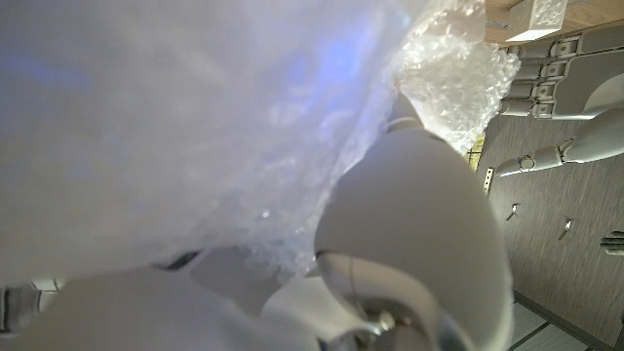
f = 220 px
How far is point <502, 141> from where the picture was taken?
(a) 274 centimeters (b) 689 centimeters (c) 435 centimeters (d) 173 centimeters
d
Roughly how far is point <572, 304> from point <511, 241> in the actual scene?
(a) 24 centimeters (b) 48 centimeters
b
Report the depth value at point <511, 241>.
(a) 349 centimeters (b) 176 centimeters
b
